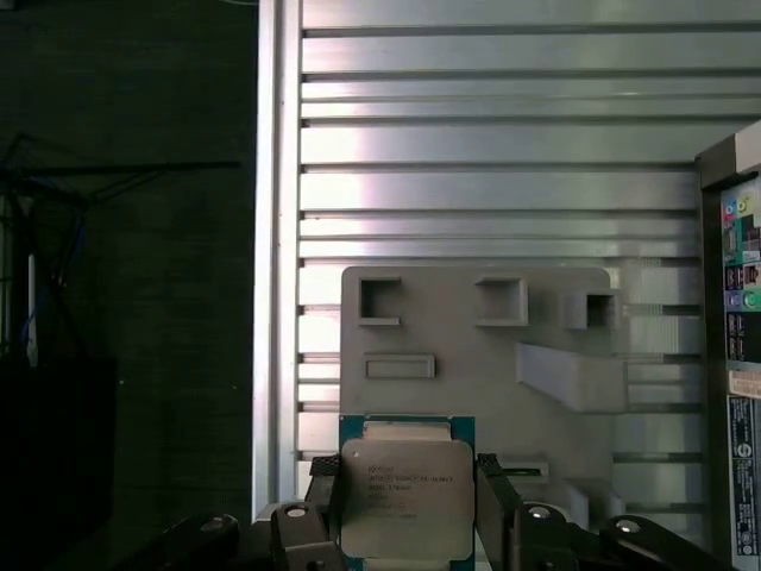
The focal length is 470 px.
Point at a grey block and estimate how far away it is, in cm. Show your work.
Pixel: (587, 383)
Edge pixels: (566, 406), (575, 353)
Size in the image = √((575 − 566)² + (406 − 353)²) = 54 px
Physical size ≈ 2.9 cm
Depth = focal length × physical size ÷ size in the image = 470 × 2.9 ÷ 54 = 25.2 cm
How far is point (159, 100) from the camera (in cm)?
129.7
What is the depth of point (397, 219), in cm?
39.7
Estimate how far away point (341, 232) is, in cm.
39.7
